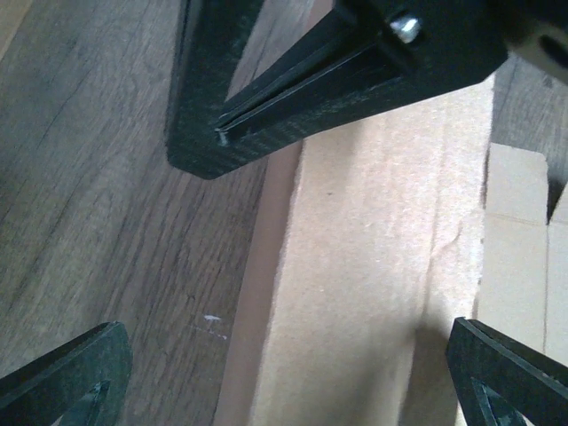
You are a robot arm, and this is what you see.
- In the actual world, pixel (447, 20) is how far from pixel (334, 82) (millimeters)? Number only.
= 29
- Pixel (173, 398) closer than pixel (122, 96)? (yes/no)
= yes
- I'm checking: pixel (316, 156) further than 40 mm from the camera? (yes/no)
= yes
- How far into the scene is pixel (447, 20), counting from the camera (millimeters)? Number only.
= 63
- Tell me the distance from the camera to pixel (13, 342). I need it in millimeters. Number only.
= 254
- In this picture, how far from the camera is pixel (526, 67) (millimeters)? Number only.
= 319
- How far apart are pixel (173, 398) and pixel (526, 67) in real space, point to point (millimeters)? Number only.
= 414
